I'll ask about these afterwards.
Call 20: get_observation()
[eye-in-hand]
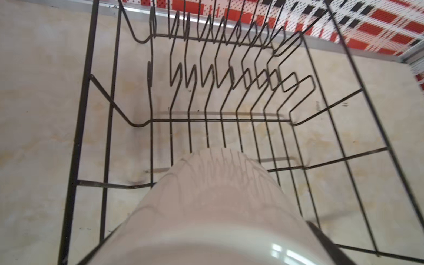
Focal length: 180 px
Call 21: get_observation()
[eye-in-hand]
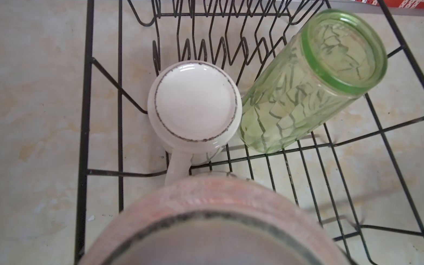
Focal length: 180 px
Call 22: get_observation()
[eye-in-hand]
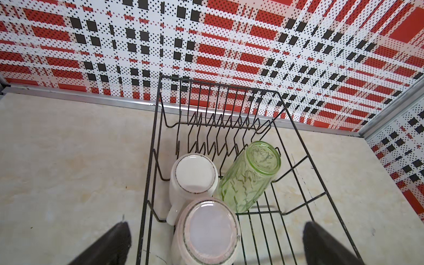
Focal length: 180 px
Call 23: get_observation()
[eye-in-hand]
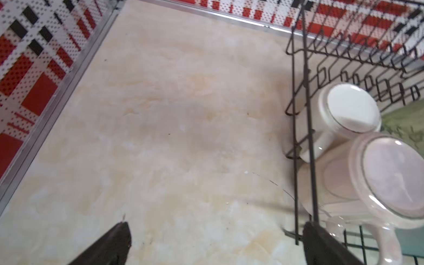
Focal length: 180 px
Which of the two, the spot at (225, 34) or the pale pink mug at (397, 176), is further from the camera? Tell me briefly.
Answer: The farther one is the spot at (225, 34).
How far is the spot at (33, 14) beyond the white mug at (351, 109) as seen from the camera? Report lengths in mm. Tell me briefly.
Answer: Estimated 72 mm.
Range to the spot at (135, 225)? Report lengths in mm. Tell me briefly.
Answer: Maybe 261 mm.
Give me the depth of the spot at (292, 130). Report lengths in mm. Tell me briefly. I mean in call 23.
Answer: I'd estimate 336 mm.
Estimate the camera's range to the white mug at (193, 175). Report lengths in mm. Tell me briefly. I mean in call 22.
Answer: Around 312 mm.
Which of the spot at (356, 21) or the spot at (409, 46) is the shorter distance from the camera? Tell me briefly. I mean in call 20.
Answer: The spot at (356, 21) is in front.
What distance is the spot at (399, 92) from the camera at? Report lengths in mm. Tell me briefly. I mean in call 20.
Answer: Roughly 457 mm from the viewpoint.
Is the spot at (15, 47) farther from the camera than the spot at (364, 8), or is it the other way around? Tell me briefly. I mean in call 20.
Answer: The spot at (364, 8), it's more distant.
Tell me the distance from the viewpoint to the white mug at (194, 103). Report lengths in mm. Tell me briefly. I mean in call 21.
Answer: The depth is 155 mm.
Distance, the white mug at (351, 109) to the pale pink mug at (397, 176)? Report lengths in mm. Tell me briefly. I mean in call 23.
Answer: Estimated: 93 mm.
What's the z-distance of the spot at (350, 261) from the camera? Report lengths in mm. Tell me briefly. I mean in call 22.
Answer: Estimated at 67 mm.
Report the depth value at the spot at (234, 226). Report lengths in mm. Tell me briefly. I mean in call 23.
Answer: Roughly 271 mm.
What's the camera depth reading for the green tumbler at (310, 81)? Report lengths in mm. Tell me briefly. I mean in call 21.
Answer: 120 mm, roughly.
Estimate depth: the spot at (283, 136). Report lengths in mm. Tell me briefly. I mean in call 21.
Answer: Approximately 182 mm.
